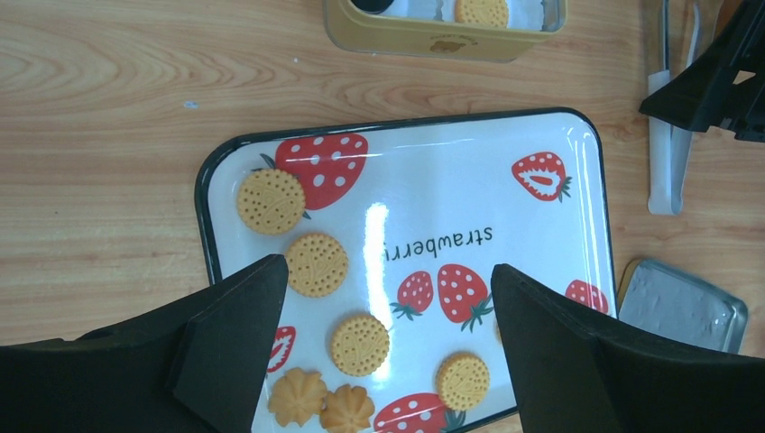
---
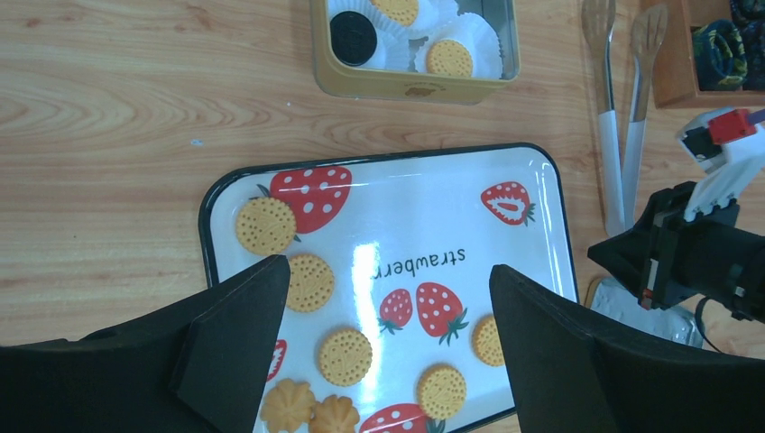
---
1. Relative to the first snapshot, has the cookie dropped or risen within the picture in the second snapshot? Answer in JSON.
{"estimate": "dropped"}
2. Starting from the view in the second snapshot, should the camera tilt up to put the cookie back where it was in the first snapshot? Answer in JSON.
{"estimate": "no"}
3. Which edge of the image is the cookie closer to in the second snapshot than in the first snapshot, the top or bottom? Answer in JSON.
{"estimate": "bottom"}
